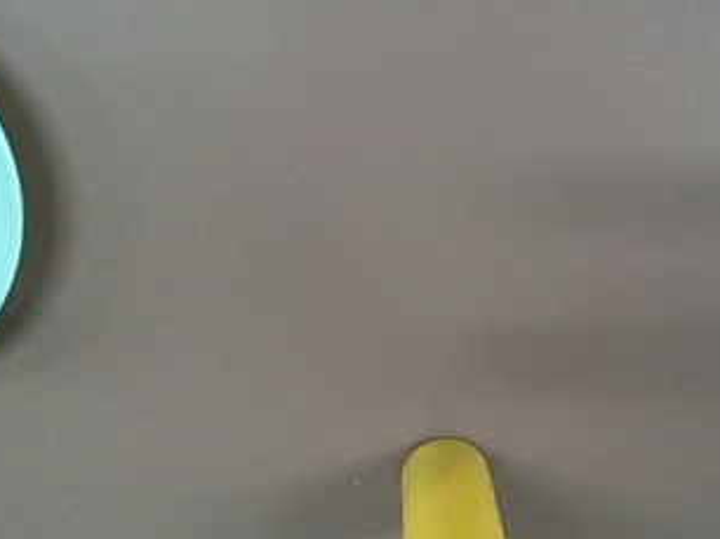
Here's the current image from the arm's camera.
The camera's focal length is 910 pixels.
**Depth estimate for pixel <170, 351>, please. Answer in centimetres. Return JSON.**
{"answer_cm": 48.6}

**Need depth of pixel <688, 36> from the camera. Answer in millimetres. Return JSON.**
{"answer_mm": 429}

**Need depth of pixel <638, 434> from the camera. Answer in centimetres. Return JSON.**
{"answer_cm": 48.7}

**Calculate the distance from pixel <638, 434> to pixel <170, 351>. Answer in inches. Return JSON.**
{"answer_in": 10.0}

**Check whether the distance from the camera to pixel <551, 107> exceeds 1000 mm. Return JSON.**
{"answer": false}

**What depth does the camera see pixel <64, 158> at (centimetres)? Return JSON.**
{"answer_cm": 45.9}

